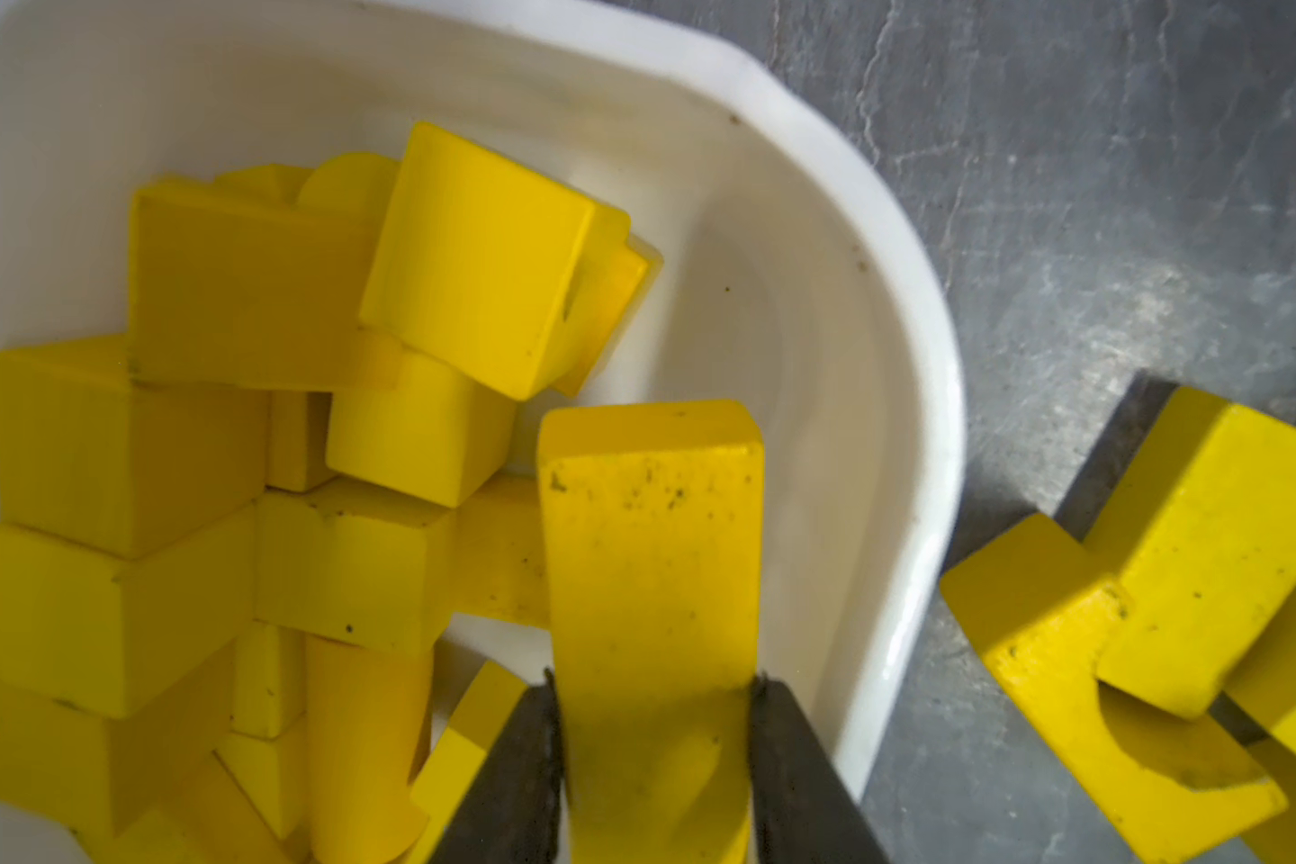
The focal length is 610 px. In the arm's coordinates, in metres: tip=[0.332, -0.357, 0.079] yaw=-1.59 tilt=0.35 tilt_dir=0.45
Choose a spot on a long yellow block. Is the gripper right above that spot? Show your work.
Long yellow block: at (652, 553)
Spot straight below the gripper: (644, 718)
Error right in the picture ≈ 0.003 m
Error up in the picture ≈ 0.032 m
Picture right, in the arm's axes = (cos(yaw), sin(yaw)) = (cos(-1.59), sin(-1.59)) = (-0.019, -1.000)
Picture up, in the arm's axes = (-sin(yaw), cos(yaw)) = (1.000, -0.019)
Move = error right × picture right + error up × picture up = 0.003 × (-0.019, -1.000) + 0.032 × (1.000, -0.019) = (0.032, -0.004) m
Target = tip + move = (0.332, -0.357) + (0.032, -0.004) = (0.364, -0.361) m
Length of the move = √(0.032² + (-0.004)²) = 0.032 m
Lined up (within 0.02 m)? 0.032 ≥ 0.02, so no
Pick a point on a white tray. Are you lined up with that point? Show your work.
White tray: at (896, 294)
Spot straight below the gripper: (644, 718)
Error right in the picture ≈ 0.033 m
Error up in the picture ≈ 0.062 m
Picture right, in the arm's axes = (cos(yaw), sin(yaw)) = (cos(-1.59), sin(-1.59)) = (-0.019, -1.000)
Picture up, in the arm's axes = (-sin(yaw), cos(yaw)) = (1.000, -0.019)
Move = error right × picture right + error up × picture up = 0.033 × (-0.019, -1.000) + 0.062 × (1.000, -0.019) = (0.061, -0.034) m
Target = tip + move = (0.332, -0.357) + (0.061, -0.034) = (0.393, -0.391) m
Length of the move = √(0.061² + (-0.034)²) = 0.070 m
Lined up (within 0.02 m)? 0.070 ≥ 0.02, so no
